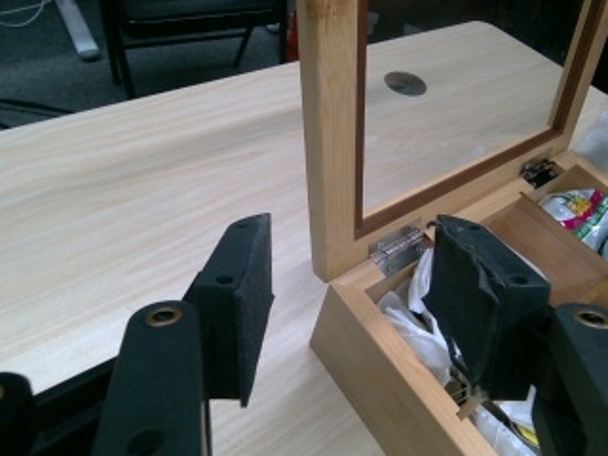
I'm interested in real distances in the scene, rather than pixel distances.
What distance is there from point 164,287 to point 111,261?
0.04 metres

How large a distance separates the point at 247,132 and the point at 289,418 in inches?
9.76

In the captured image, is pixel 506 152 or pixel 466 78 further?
pixel 506 152

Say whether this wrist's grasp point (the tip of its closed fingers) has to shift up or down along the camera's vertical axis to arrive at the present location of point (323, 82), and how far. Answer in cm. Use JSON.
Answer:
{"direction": "up", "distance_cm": 6.0}

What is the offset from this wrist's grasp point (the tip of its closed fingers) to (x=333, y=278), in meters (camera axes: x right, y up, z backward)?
(0.001, -0.017, -0.091)

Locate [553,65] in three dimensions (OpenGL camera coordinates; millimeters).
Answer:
(158, 103, -253)

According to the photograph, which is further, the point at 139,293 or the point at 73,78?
the point at 73,78

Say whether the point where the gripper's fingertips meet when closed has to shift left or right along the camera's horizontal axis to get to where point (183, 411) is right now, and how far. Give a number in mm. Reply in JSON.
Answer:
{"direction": "left", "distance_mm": 29}

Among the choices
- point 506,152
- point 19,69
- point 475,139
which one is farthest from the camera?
point 19,69

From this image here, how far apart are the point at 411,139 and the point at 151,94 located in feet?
4.50

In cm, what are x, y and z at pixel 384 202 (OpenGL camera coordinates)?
(4.2, 1.3, -21.3)

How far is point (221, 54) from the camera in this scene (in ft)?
5.23

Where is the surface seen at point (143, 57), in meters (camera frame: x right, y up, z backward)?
(-0.580, 0.617, -1.510)

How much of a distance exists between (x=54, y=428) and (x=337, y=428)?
195mm

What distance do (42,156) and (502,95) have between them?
334mm

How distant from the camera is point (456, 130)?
224mm

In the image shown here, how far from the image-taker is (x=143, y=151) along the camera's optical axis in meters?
0.35

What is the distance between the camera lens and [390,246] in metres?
0.22

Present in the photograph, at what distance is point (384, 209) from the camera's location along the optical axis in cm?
21.0

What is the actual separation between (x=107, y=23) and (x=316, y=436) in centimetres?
105.9

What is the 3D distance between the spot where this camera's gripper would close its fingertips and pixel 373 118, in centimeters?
8.9

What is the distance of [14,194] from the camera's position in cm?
30.3

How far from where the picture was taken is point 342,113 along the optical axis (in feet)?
0.52

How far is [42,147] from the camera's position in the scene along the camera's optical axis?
0.34 m

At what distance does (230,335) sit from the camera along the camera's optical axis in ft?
0.25

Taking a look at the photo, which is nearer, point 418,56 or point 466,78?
point 418,56

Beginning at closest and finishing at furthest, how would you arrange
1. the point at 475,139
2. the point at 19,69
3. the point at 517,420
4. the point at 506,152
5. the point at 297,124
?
the point at 517,420
the point at 475,139
the point at 506,152
the point at 297,124
the point at 19,69
